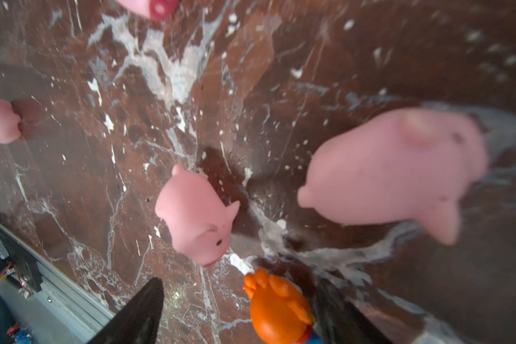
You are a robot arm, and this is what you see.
(1) If a plate must go to the right of both the orange figurine and the pig in the image, which one must it go beside, the orange figurine or the pig?
a: the pig
b: the orange figurine
Solution: b
(2) If the pig is towed to the right on screen, is it being pulled toward the orange figurine?
a: yes
b: no
Solution: a
